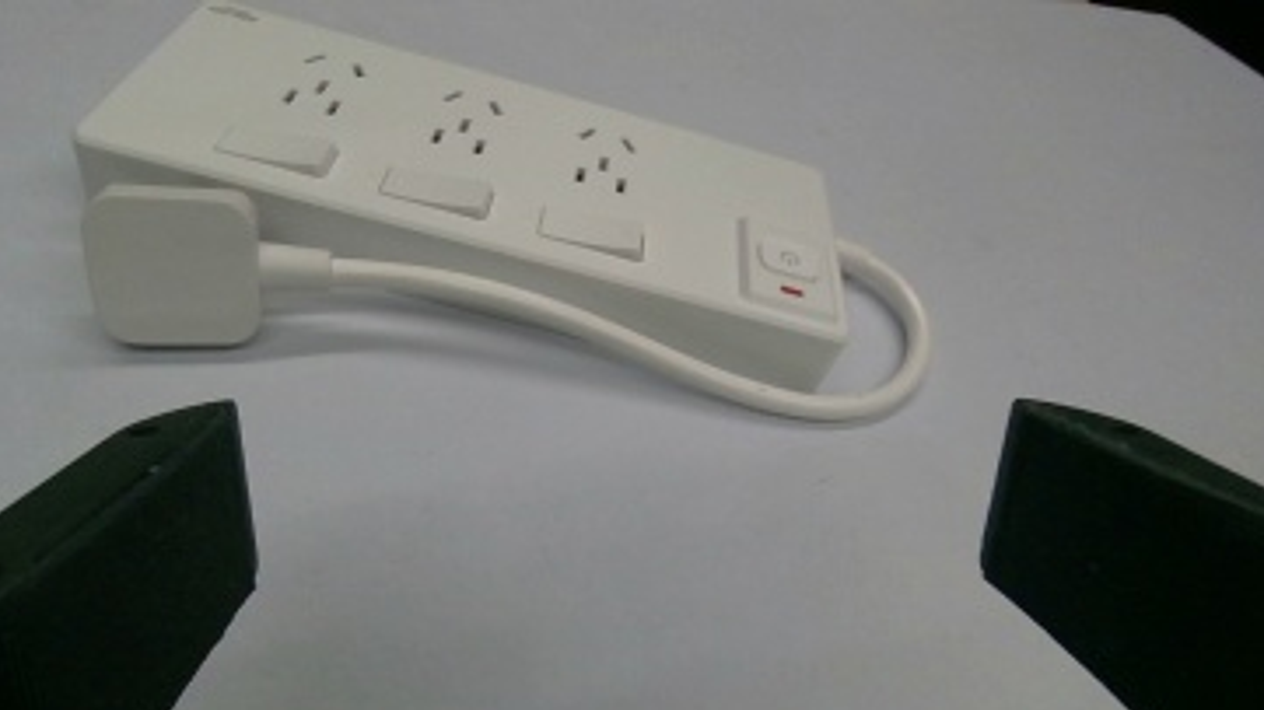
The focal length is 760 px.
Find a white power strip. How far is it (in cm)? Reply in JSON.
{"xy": [411, 162], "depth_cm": 21.5}
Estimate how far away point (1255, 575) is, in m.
0.065
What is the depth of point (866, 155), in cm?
32.6
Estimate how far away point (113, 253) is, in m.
0.169
